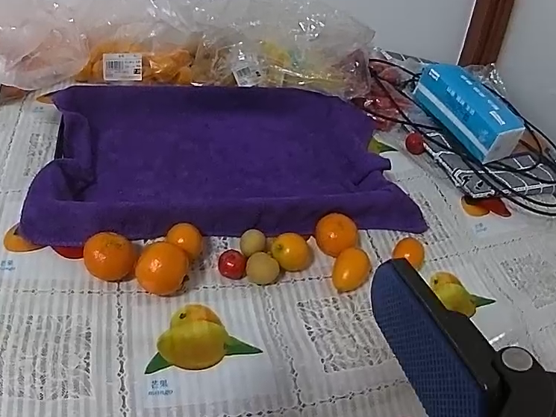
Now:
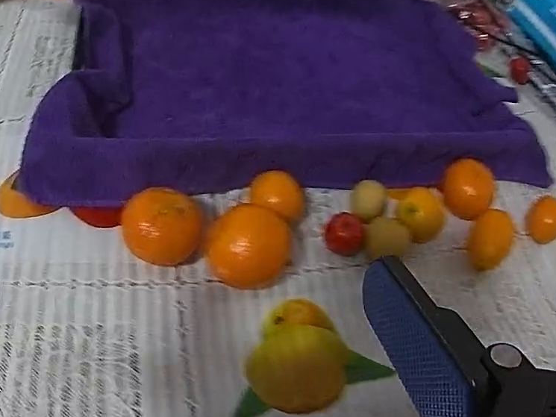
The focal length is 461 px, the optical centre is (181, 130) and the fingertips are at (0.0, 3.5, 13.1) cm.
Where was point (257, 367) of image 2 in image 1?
[165, 341]
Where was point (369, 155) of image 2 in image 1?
[253, 213]
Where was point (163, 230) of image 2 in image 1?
[107, 256]
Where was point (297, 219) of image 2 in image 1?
[199, 255]
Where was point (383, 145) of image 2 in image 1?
[262, 205]
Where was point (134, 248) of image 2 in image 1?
[91, 269]
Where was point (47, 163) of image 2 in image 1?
[38, 218]
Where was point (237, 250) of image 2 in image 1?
[152, 267]
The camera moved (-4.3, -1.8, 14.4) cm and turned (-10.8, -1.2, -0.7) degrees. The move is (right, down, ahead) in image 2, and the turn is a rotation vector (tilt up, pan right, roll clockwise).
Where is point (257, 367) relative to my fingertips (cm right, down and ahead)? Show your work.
Same point in image 1: (165, 341)
Lens distortion: significant, but it mostly cancels in the depth
With the camera's turn undone = (165, 341) rotated by (10.8, 1.2, 0.7) degrees = (173, 243)
Parallax in y = 243 - 367 = -124 px
Pixels from centre = 243 - 130 = 113 px
Depth = (focal length × move down - pixels from centre × move ahead) / parallax = (461 × (-1.8) - 113 × 14.4) / (-124) = (-829.8 - 1627.2) / (-124) = -2457 / (-124) = 19.8 cm
Right of the camera ≈ 3.7 cm
Down from the camera ≈ 11.3 cm
Offset = (right, down, depth) - fingertips = (3.7, 11.3, 19.8) - (0.0, 3.5, 13.1) = (3.7, 7.8, 6.7) cm
Would closing now pinch that exact spot? no
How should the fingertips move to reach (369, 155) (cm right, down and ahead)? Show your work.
Same point in image 1: (253, 213)
Lens distortion: too large to triangulate
Depth ≈ 26.2 cm
Right of the camera ≈ 11.4 cm
Down from the camera ≈ 1.5 cm
Offset = (right, down, depth) - fingertips = (11.4, 1.5, 26.2) - (0.0, 3.5, 13.1) = (11.4, -2.0, 13.1) cm
Would closing now pinch that exact spot? no
